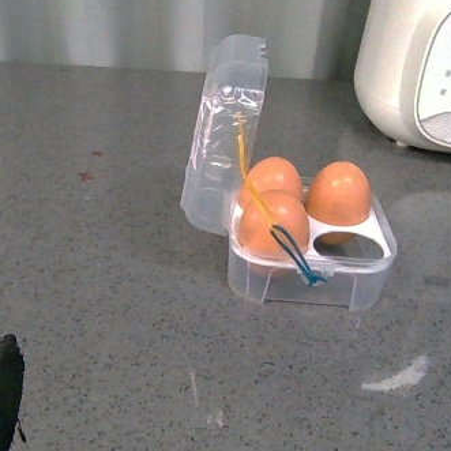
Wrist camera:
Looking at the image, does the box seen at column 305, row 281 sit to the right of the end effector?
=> Yes
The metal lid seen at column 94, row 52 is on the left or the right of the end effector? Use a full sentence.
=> I can't spot any metal lid.
